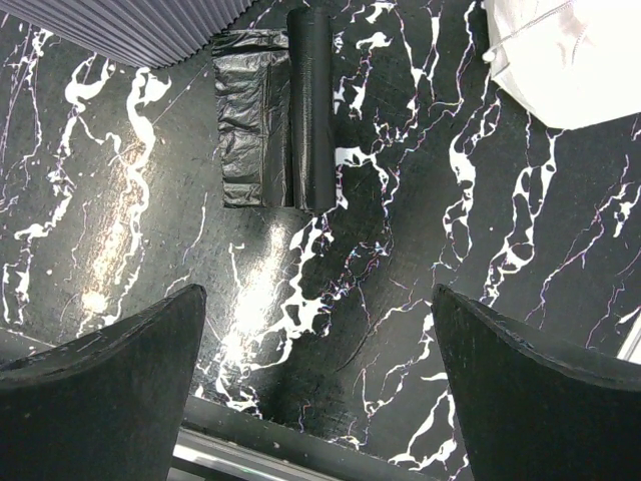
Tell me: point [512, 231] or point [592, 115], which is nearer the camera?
point [592, 115]
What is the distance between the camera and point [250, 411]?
30.1 cm
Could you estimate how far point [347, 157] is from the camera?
27.2 cm
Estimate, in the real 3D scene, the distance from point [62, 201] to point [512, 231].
32.0 cm
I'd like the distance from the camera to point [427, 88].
26.7 cm
